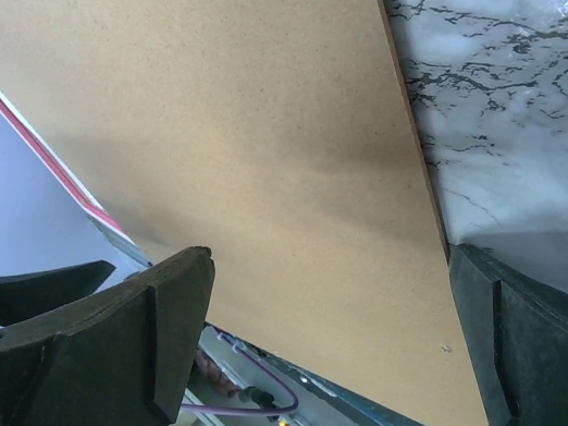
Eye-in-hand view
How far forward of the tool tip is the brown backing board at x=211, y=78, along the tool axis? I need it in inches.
2 in or so.
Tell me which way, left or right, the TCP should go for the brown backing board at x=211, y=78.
Left, as far as I can tell.
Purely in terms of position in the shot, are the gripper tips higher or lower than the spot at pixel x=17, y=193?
The gripper tips are lower in the shot.
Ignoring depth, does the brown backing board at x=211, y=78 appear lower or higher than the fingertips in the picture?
In the picture, the brown backing board at x=211, y=78 appears higher than the fingertips.
